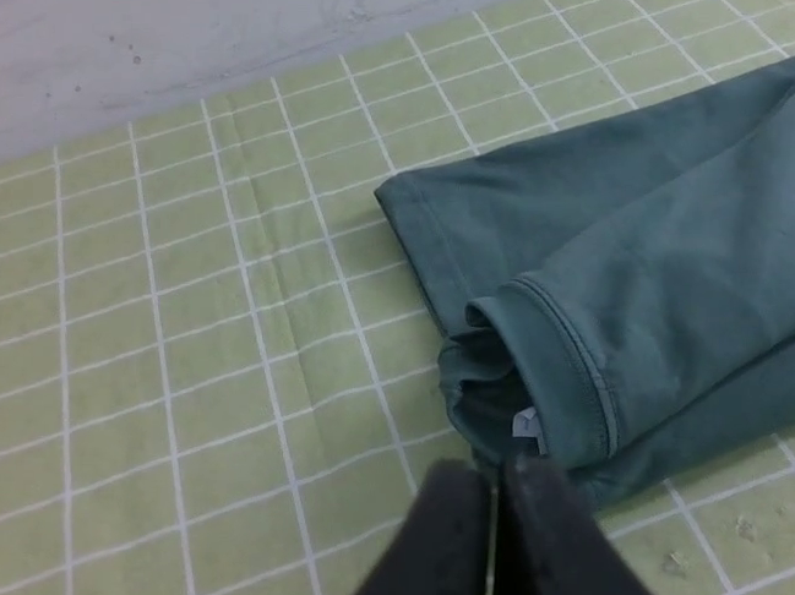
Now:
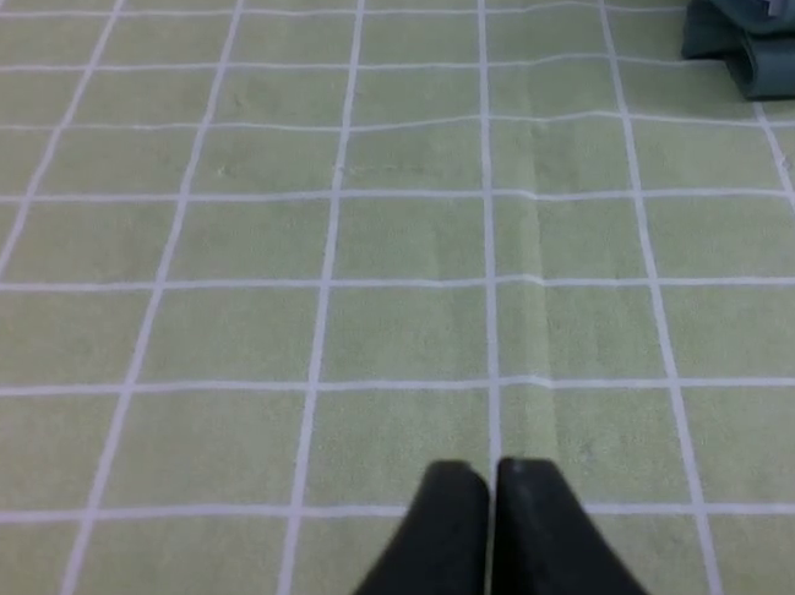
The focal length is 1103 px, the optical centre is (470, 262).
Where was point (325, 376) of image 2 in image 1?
out of view
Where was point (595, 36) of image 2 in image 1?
[400, 488]
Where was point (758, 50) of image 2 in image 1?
hidden
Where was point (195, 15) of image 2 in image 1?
[29, 583]
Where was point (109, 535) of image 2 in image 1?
out of view
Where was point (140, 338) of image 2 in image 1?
out of view
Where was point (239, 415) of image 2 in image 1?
out of view
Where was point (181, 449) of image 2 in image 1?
out of view
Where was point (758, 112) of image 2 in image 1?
hidden
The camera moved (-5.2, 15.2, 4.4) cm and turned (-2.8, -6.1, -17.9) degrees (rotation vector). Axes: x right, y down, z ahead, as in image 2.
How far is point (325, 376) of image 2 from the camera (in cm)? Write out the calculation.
Match in image 1: out of view, so can't triangulate
Depth ≈ 29.2 cm
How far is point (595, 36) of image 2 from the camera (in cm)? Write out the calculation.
Match in image 1: (400, 488)
Lens distortion: small
With the camera's turn undone = (400, 488) rotated by (2.8, 6.1, 17.9) degrees = (459, 418)
Shift in y = 418 - 36 = 382 px
Pixels from centre = 418 - 262 = 156 px
Depth = (focal length × move down - pixels from centre × move ahead) / shift = (1103 × 15.2 - 156 × 4.4) / 382 = (16765.6 - 686.4) / 382 = 16079.2 / 382 = 42.1 cm
